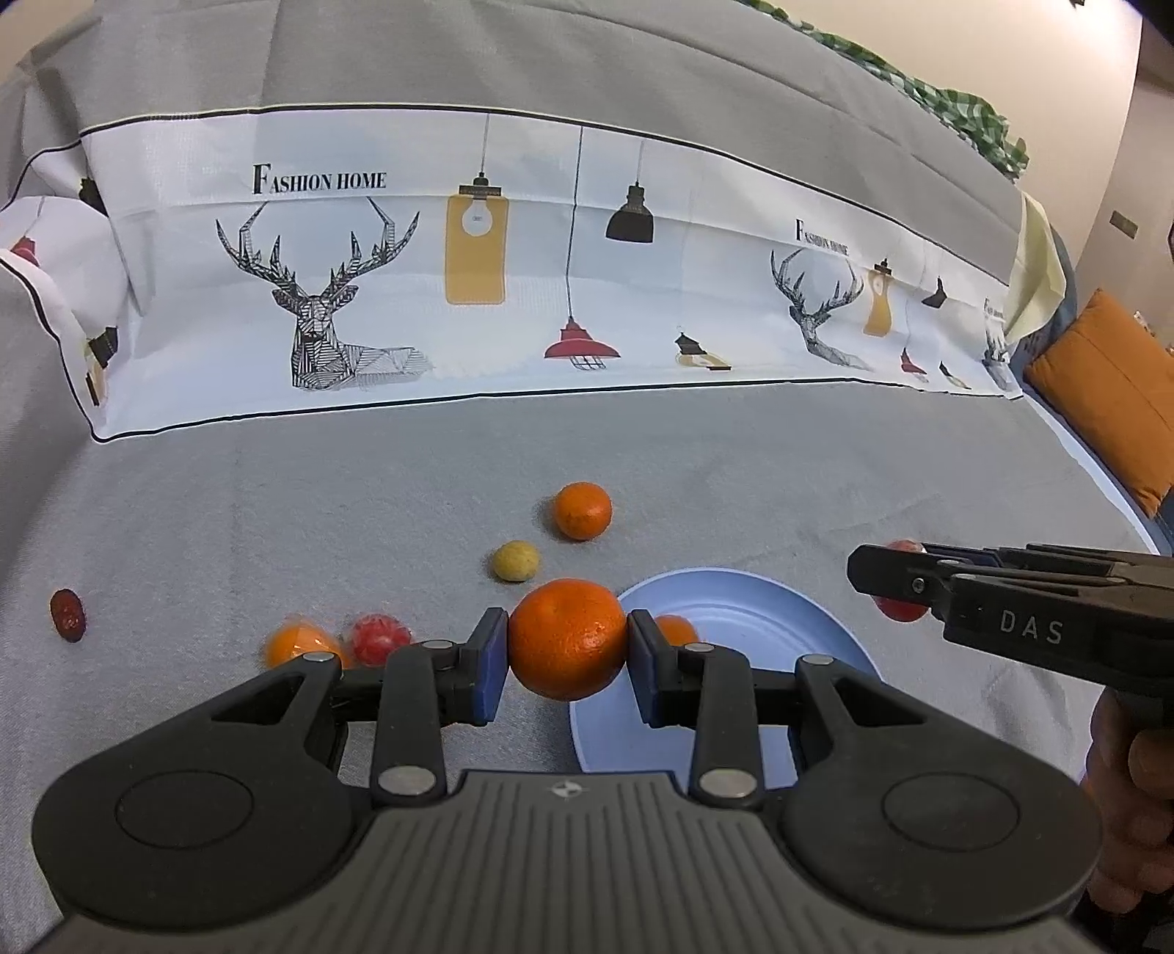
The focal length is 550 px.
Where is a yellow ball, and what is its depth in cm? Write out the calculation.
Position in the image: (515, 561)
Endpoints: (491, 561), (540, 561)
Size in the image = 540 − 491 = 49 px
True size ≈ 2.9 cm
Distance = focal length × true size ÷ size in the image = 550 × 2.9 ÷ 49 = 32.6 cm
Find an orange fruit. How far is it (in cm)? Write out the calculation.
Position in the image: (569, 630)
Endpoints: (565, 579), (569, 700)
Size in the image = √((569 − 565)² + (700 − 579)²) = 121 px
True size ≈ 3.3 cm
Distance = focal length × true size ÷ size in the image = 550 × 3.3 ÷ 121 = 15.0 cm
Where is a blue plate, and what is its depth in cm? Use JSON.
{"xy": [760, 617], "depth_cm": 33.1}
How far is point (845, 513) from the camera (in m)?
0.447
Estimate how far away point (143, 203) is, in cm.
31.1
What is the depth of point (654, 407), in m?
0.497
